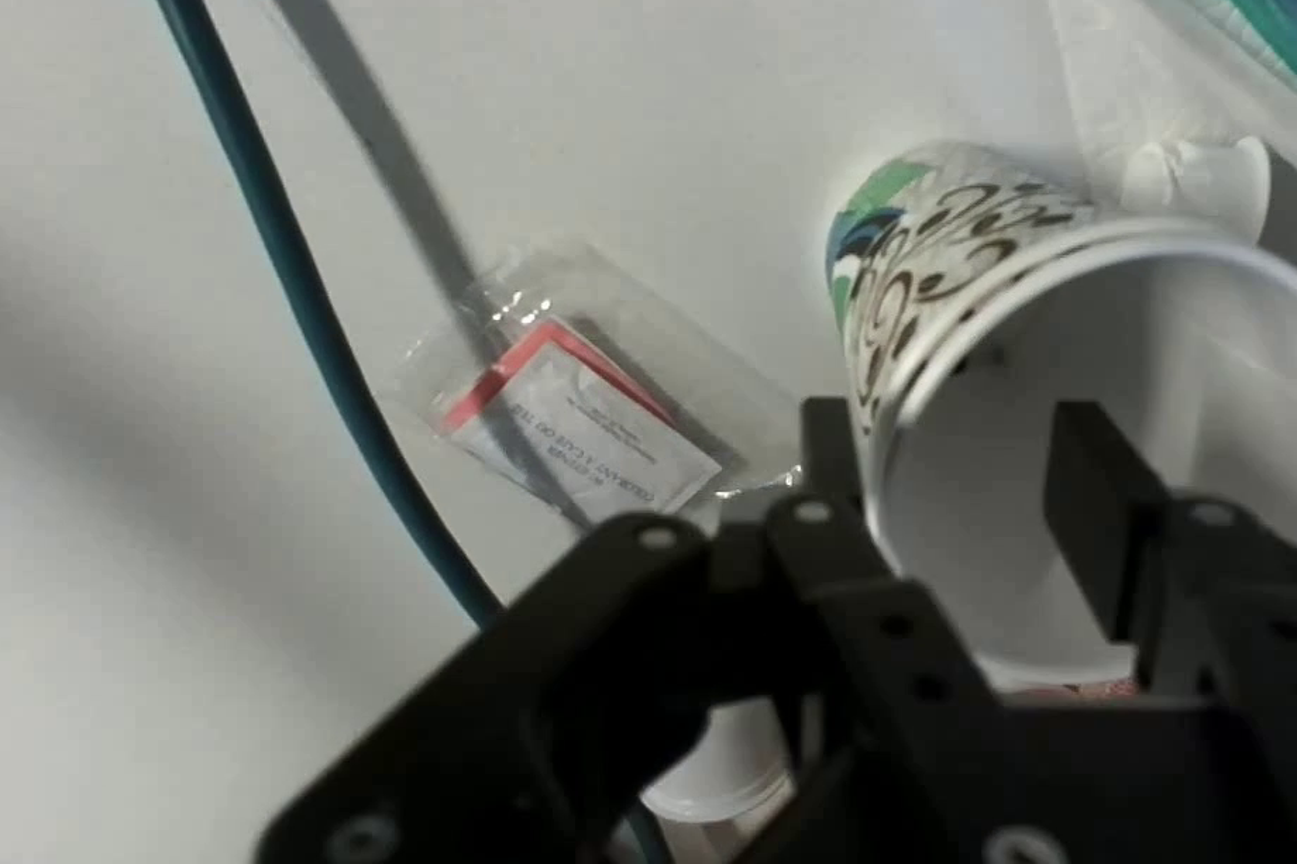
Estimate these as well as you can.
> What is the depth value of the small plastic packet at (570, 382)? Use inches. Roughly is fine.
11
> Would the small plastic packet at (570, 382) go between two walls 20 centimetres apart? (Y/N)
Y.
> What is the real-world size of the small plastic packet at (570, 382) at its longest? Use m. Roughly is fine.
0.10
